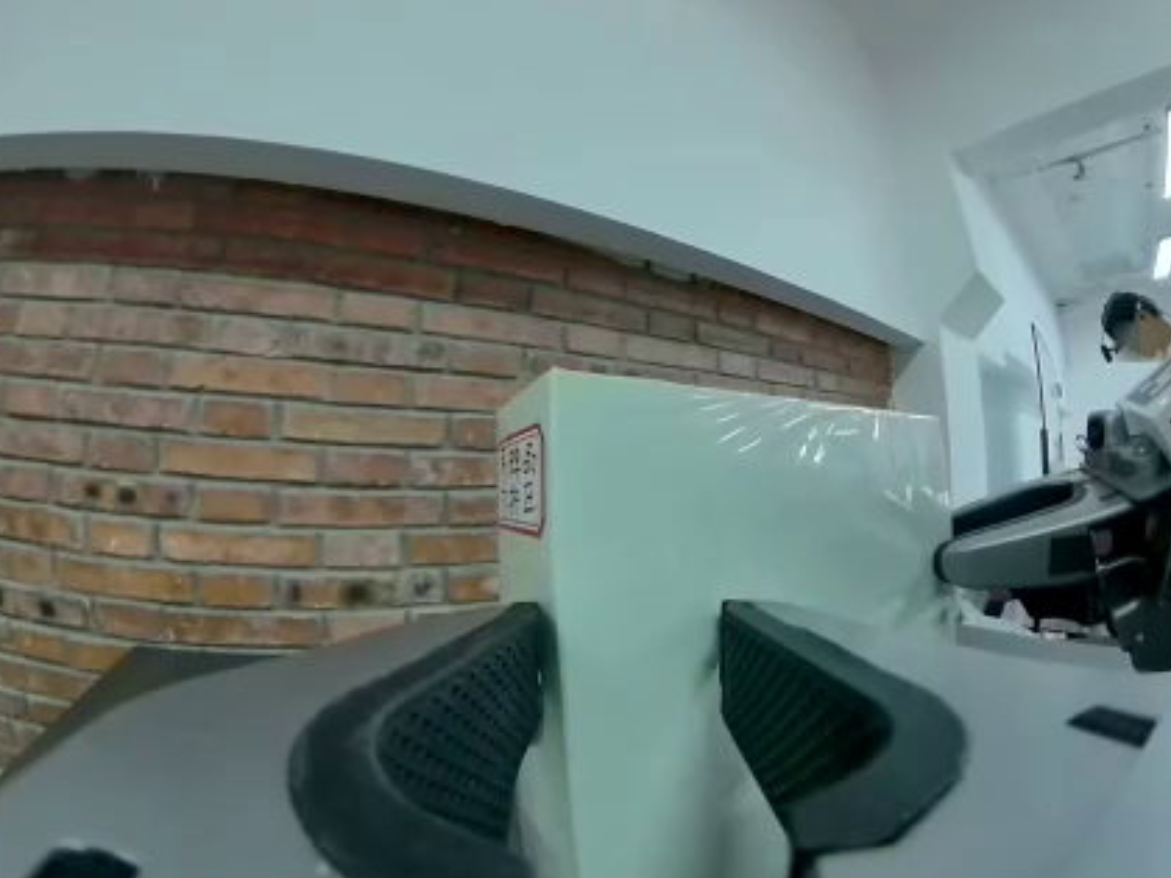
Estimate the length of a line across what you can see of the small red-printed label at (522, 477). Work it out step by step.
Physical size ≈ 3.0 cm
Edge pixels: (522, 427), (522, 533)
Size in the image = 533 - 427 = 106 px
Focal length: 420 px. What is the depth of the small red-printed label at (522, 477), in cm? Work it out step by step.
Distance = focal length × physical size / size in the image = 420 × 3.0 / 106 = 11.9 cm
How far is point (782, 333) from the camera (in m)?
1.041
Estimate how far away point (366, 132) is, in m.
0.452
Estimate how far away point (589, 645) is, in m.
0.102
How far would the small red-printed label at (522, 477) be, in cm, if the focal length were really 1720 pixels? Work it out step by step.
Distance = focal length × physical size / size in the image = 1720 × 3.0 / 106 = 48.7 cm
